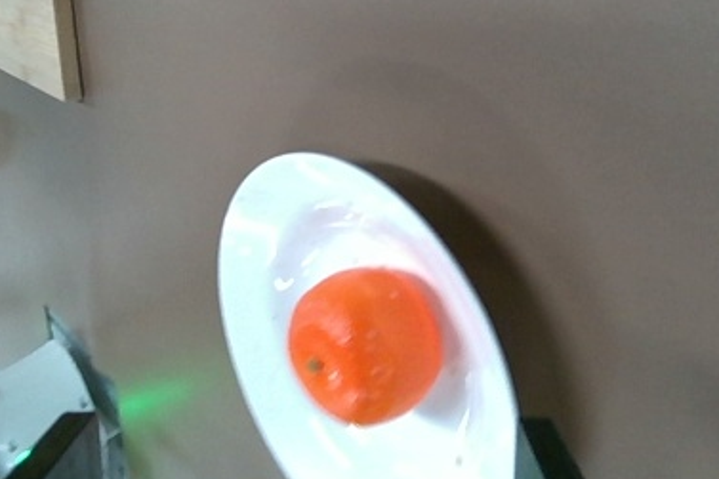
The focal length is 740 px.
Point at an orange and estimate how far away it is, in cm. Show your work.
Location: (365, 344)
Edge pixels: (342, 271), (388, 418)
Apparent size = sqrt((388 - 342)^2 + (418 - 271)^2) = 154 px
Real size ≈ 6.7 cm
Depth = focal length * real size / apparent size = 740 * 6.7 / 154 = 32.2 cm
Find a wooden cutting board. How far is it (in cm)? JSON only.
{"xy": [18, 16], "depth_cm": 65.9}
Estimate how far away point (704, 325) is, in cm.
25.2
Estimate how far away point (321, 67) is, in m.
0.378
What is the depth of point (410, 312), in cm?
32.3
